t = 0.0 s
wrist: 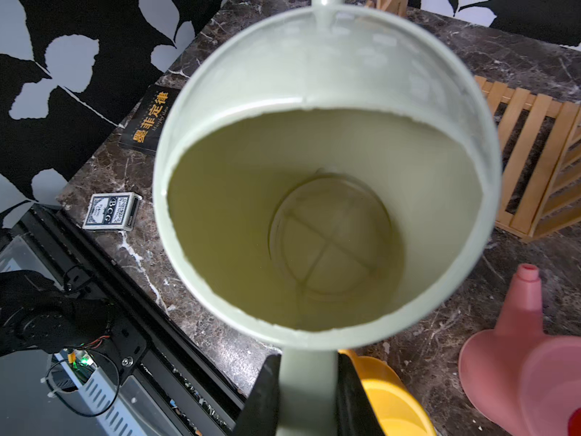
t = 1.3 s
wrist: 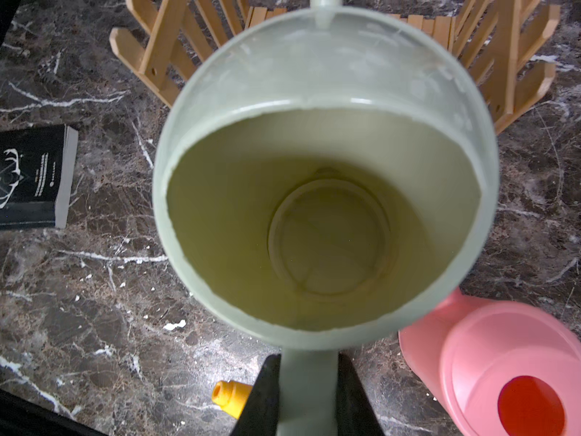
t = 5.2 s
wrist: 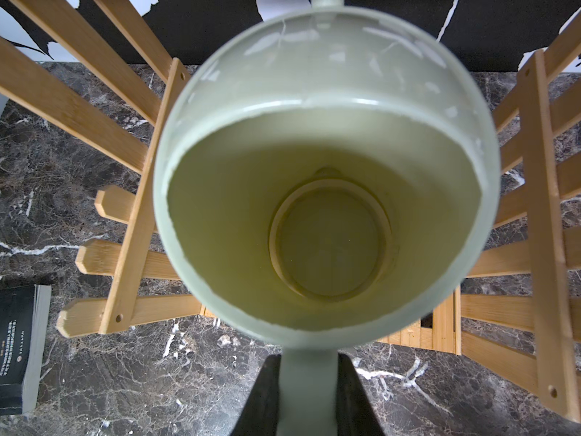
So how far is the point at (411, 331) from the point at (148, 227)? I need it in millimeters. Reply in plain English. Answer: Straight-line distance, the point at (411, 331) to the point at (148, 227): 263 millimeters.
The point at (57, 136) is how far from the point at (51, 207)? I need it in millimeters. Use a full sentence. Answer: Measured point to point, the point at (51, 207) and the point at (57, 136) are 120 millimeters apart.
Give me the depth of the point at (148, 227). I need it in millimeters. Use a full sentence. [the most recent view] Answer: The camera is separated from the point at (148, 227) by 201 millimeters.
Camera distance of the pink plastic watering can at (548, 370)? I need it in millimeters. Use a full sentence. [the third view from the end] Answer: From where the picture was taken, the pink plastic watering can at (548, 370) is about 178 millimeters away.
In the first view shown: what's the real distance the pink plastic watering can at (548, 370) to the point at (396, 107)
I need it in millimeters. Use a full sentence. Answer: The pink plastic watering can at (548, 370) and the point at (396, 107) are 254 millimeters apart.
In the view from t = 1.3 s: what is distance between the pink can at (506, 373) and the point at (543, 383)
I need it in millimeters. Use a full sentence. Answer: The direct distance between the pink can at (506, 373) and the point at (543, 383) works out to 25 millimeters.
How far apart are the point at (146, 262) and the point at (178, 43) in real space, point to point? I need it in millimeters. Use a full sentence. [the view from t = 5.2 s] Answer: Measured in 3D, the distance from the point at (146, 262) to the point at (178, 43) is 350 millimeters.
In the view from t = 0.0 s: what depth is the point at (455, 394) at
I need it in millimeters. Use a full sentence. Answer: The distance between the camera and the point at (455, 394) comes out to 279 millimeters.
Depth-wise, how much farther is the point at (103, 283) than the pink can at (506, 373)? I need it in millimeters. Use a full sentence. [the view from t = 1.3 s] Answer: The point at (103, 283) sits deeper in the scene than the pink can at (506, 373), by 201 millimeters.
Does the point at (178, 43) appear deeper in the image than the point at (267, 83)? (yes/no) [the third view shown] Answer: Yes
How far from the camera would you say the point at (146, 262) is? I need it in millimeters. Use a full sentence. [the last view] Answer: The camera is separated from the point at (146, 262) by 207 millimeters.
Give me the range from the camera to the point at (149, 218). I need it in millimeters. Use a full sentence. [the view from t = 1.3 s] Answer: Measured from the camera, the point at (149, 218) is 357 millimeters away.
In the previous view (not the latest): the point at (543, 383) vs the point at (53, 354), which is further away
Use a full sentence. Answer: Looking at the point at (543, 383) and the point at (53, 354), the one further back is the point at (53, 354).
